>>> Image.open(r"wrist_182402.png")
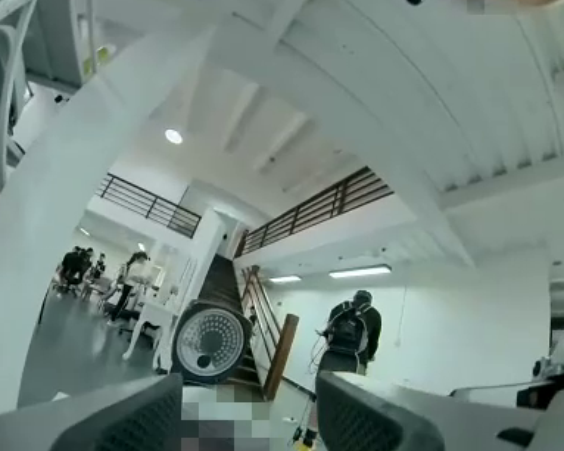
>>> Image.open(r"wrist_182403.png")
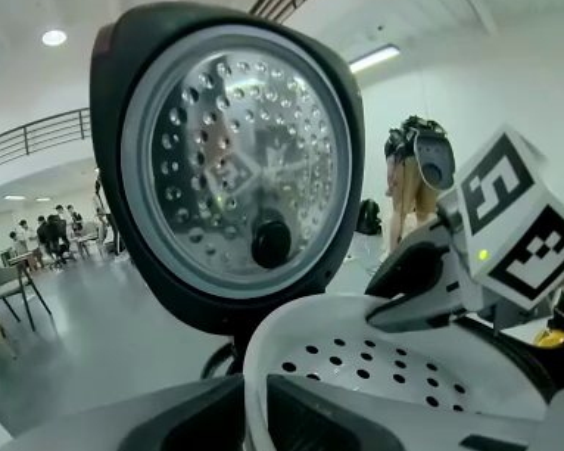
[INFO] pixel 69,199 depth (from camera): 3.75 m.
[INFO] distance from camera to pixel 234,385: 0.08 m.
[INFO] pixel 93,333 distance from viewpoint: 1.27 m.
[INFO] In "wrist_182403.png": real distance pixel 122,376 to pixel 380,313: 1.50 m.
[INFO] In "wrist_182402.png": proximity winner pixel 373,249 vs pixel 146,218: Pixel 373,249.
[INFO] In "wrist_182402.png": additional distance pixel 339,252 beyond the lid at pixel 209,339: 3.05 m.
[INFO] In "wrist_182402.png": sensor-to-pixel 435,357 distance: 2.28 m.
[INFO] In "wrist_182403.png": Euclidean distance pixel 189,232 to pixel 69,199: 5.90 m.
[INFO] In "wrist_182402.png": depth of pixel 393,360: 2.66 m.
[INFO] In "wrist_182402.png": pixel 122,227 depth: 5.06 m.
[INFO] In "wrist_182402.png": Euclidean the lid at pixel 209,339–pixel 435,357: 3.05 m.
